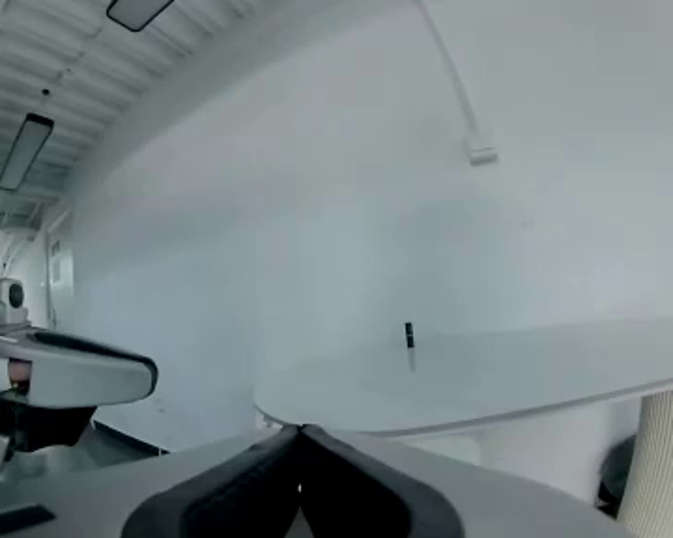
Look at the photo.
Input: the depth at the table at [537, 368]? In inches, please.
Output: Roughly 17.1 inches.
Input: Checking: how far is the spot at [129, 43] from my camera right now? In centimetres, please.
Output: Depth: 116.8 centimetres.
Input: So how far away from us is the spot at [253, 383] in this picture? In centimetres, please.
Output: Roughly 109.6 centimetres from the viewpoint.
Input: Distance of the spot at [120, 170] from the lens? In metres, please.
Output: I'd estimate 1.587 metres.
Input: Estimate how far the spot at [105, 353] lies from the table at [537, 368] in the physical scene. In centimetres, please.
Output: Roughly 59.6 centimetres.
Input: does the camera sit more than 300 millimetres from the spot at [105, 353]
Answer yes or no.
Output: no
